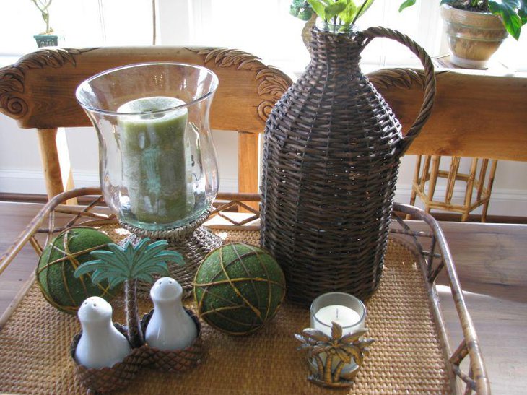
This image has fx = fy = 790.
**Question:** Planning a pinch grasp on the green twine-wrapped ball at 238,288: how wide is it in inches?
**Answer:** About 3.9 inches, judging by the image.

**Question:** From this photo, how wide is the teal palm tree figurine in inches?
**Answer:** Around 4.2 inches, I'd say.

**Question:** How wide is the green pillar candle at 155,159 where the fingers would close on it in inches?
**Answer:** Best guess: 2.7 inches.

**Question:** Does the wicker-covered demijohn bottle measure less than 8 inches from side to side? (yes/no)
**Answer:** Yes

**Question:** Any idea how wide the glass votive candle at 340,315 is in inches?
**Answer:** 2.3 inches, roughly.

**Question:** distance from camera to the green pillar candle at 155,159 in inches?
**Answer:** Its depth is about 33.6 inches.

